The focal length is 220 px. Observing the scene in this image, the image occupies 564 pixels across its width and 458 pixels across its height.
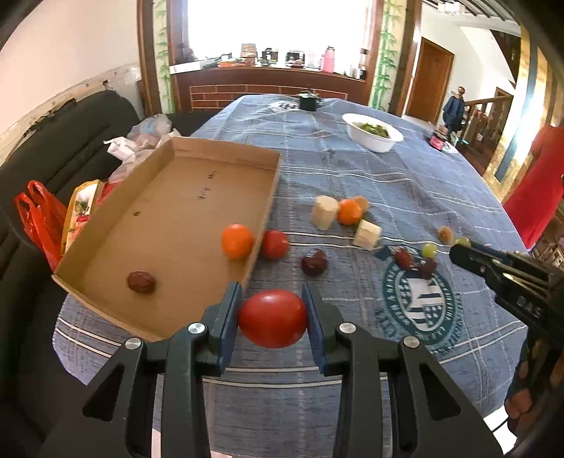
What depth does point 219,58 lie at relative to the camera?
3.422ft

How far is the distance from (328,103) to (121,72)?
153.6cm

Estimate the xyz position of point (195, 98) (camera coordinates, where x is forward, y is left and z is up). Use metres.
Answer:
(1.171, 0.494, 0.865)

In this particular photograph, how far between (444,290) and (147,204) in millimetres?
424

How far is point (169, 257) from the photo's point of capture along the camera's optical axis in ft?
0.729

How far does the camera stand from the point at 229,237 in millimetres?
212

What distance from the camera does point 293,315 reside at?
0.319ft

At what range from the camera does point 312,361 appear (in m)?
0.162

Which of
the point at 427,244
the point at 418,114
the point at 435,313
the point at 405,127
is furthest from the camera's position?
the point at 418,114

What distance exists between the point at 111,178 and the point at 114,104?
626mm

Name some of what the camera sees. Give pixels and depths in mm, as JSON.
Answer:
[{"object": "red tomato", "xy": [273, 319], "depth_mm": 95}, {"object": "cardboard tray", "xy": [106, 226], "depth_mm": 229}]

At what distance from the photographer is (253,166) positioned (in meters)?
0.350

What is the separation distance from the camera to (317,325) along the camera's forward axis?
0.082m

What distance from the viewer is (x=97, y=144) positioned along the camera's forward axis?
30.90 inches

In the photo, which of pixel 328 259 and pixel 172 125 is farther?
pixel 172 125

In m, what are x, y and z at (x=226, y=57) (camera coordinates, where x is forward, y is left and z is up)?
(1.021, 0.284, 1.091)

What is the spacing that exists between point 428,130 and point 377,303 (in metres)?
0.809

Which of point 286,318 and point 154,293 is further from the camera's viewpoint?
point 154,293
